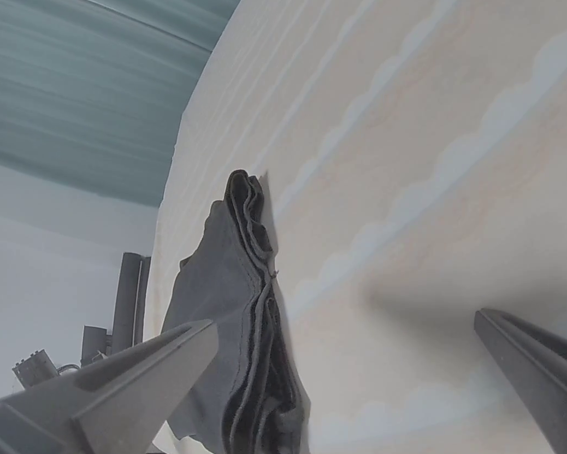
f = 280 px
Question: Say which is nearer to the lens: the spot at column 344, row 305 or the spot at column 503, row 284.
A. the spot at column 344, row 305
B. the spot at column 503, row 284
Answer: B.

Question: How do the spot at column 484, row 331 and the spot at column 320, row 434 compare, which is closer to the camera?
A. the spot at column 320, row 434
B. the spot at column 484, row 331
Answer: B.

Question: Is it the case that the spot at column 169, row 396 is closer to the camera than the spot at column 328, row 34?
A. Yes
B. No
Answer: A.

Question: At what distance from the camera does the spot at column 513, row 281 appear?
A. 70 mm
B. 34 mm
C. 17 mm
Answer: A.

